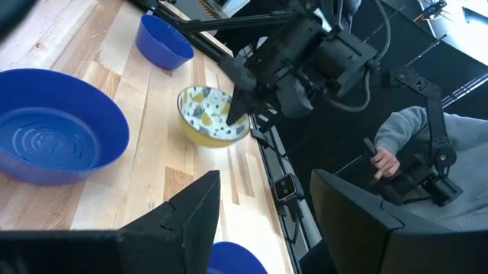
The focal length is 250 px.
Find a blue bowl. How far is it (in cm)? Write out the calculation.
Position in the image: (158, 48)
Opposite edges: (139, 27), (185, 61)
Span in the image = √((185 − 139)² + (61 − 27)²) = 57 px
Physical span ≈ 10.6 cm
Distance = focal length × physical span ÷ span in the image = 250 × 10.6 ÷ 57 = 46.5 cm
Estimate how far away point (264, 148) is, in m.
0.611
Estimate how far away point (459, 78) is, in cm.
183.4
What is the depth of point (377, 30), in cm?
243.3
